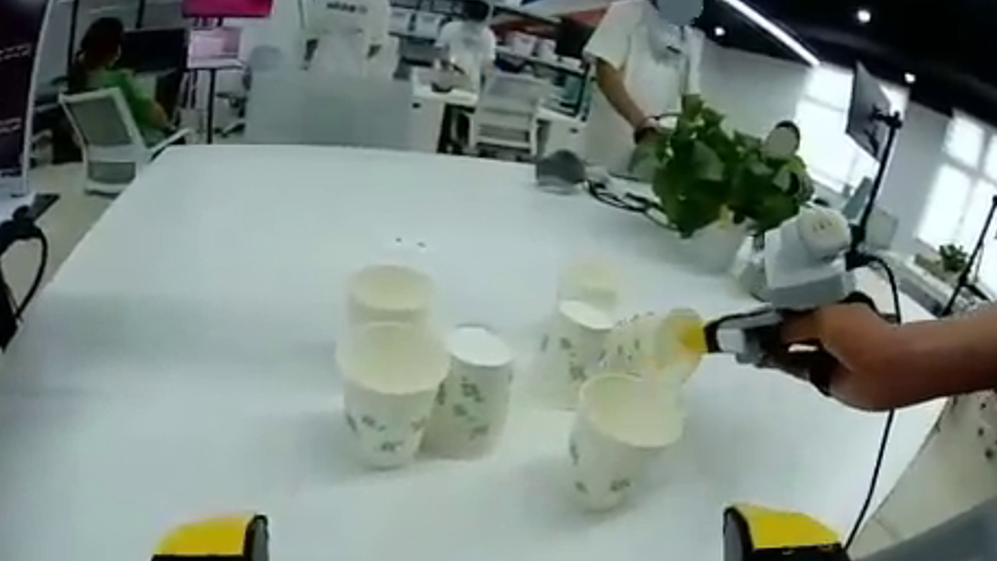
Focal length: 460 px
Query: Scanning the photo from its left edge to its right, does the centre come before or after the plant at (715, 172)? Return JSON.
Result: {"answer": "before"}
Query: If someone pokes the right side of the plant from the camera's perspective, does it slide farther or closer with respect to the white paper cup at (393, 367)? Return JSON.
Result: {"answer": "closer"}
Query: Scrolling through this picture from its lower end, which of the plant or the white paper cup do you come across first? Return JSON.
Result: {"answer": "the white paper cup"}
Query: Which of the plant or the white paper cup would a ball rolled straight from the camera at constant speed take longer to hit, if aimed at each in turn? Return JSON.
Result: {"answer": "the plant"}
